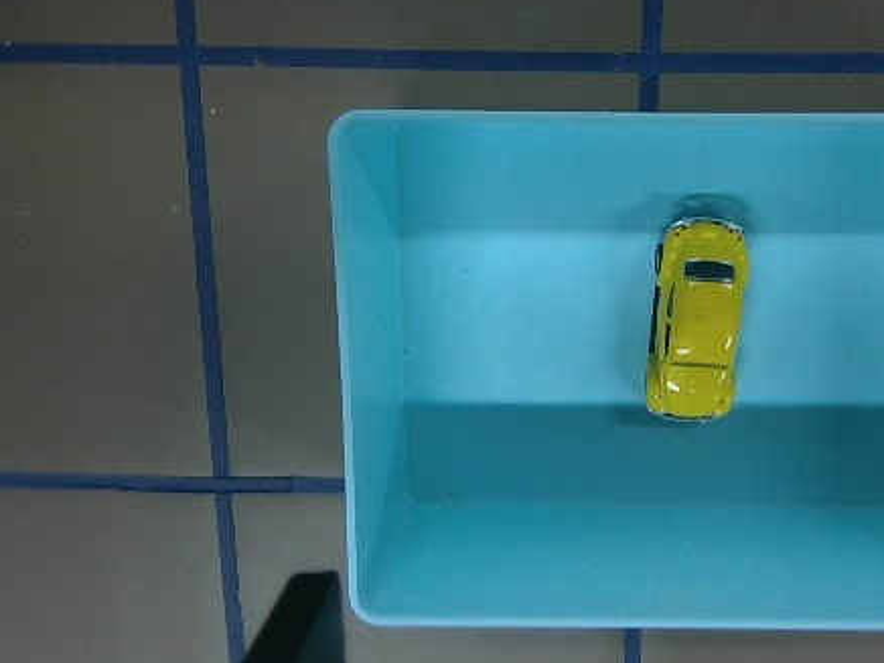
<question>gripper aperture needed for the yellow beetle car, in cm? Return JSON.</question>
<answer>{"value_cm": 4.6}</answer>
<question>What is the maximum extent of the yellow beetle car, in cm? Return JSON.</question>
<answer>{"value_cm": 11.0}</answer>
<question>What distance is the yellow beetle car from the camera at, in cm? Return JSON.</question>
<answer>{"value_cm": 47.8}</answer>
